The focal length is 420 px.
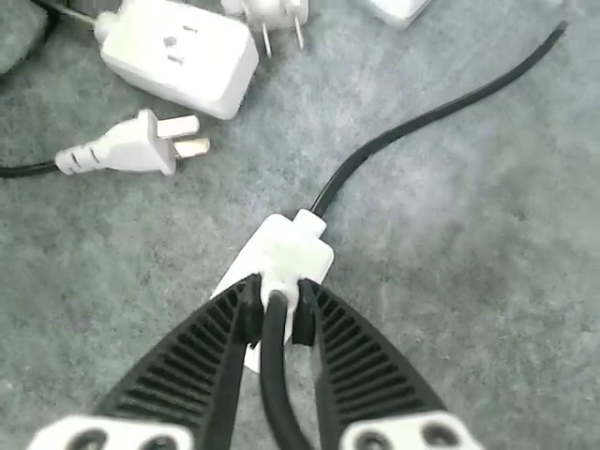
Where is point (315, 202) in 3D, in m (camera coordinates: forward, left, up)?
(0.157, -0.002, 0.009)

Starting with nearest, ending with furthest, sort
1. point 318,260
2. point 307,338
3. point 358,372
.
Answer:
point 358,372 → point 307,338 → point 318,260

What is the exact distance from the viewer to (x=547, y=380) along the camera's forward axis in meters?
0.16

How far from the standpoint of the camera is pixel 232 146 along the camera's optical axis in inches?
6.17

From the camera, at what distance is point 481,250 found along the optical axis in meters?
0.16

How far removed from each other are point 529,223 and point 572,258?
0.070ft

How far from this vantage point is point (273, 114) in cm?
15.8

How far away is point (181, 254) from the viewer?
0.15 m

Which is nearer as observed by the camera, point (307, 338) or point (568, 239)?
point (307, 338)

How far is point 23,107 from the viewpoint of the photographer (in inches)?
6.02

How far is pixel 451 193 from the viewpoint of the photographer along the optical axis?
16.1cm

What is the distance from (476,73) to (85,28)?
148mm

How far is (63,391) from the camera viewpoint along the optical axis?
0.15 m

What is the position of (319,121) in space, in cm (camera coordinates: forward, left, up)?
(15.9, -0.4, 3.9)

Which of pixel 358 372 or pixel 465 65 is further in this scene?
pixel 465 65

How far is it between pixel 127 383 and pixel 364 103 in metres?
0.12

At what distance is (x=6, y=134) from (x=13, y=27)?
0.04m

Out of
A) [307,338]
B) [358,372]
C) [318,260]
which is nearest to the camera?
[358,372]

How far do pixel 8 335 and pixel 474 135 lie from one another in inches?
7.27

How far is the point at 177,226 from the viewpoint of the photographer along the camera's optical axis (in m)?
0.15

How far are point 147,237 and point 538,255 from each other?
14.6 centimetres

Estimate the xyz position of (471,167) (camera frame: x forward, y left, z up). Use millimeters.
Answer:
(162, -62, 22)

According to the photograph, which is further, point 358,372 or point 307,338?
point 307,338
